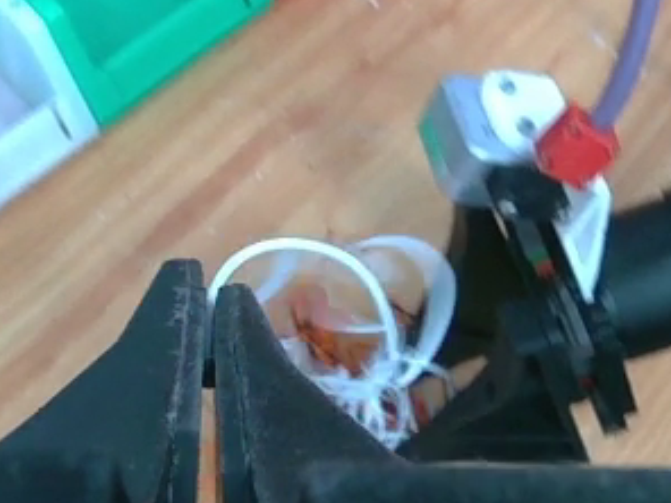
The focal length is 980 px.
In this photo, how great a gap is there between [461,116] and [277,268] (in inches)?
7.51

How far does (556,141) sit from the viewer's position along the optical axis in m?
0.315

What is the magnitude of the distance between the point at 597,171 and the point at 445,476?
0.299 meters

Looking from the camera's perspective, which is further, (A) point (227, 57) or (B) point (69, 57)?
(A) point (227, 57)

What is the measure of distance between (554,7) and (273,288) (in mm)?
252

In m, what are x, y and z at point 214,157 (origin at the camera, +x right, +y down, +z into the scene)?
(-0.065, -0.050, 0.510)

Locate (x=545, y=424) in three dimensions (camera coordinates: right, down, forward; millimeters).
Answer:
(75, 63, 381)

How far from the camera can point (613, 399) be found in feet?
1.258

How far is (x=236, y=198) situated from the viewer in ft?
1.660

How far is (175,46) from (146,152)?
0.191 ft

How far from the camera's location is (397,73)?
55.3 cm

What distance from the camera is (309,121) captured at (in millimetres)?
530

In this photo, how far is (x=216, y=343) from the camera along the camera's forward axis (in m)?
0.113

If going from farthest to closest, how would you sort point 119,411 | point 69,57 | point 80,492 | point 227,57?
point 227,57 > point 69,57 > point 119,411 > point 80,492

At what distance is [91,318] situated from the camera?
1.536ft

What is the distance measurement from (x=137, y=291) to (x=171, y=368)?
0.385 meters

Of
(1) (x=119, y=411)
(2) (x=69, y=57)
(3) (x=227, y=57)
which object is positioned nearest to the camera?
(1) (x=119, y=411)

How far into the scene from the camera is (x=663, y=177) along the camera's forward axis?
56.9cm

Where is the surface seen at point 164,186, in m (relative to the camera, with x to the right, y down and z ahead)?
(-0.090, -0.034, 0.498)

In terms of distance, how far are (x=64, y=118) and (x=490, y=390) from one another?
0.754 feet

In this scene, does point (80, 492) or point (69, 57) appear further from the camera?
point (69, 57)

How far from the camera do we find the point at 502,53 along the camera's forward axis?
57.3cm

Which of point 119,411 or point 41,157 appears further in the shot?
point 41,157
